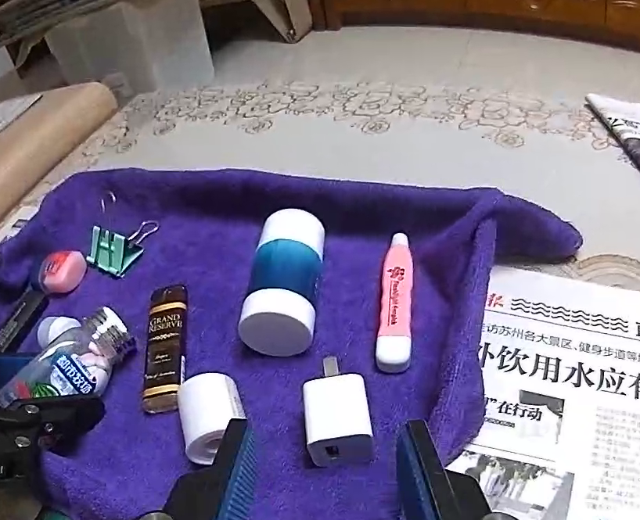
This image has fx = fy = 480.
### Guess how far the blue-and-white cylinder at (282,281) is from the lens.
The blue-and-white cylinder at (282,281) sits about 0.228 m away.

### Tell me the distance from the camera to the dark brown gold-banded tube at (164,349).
Around 0.241 m.

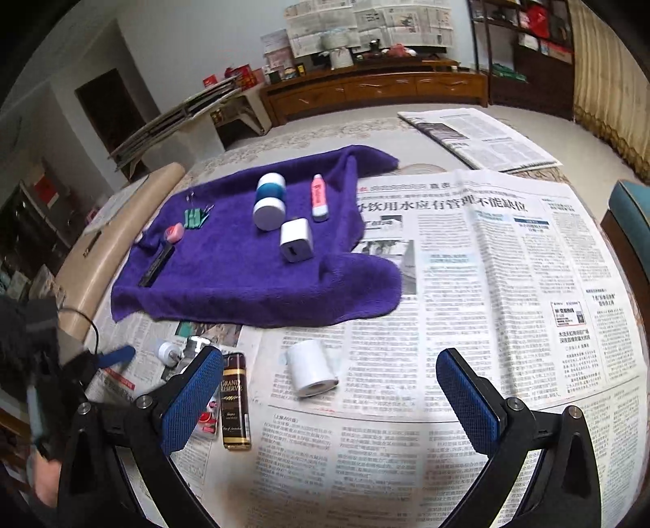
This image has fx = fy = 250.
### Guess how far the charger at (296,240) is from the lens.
The charger at (296,240) sits about 0.217 m away.

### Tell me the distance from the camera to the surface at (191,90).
Around 1.813 m.

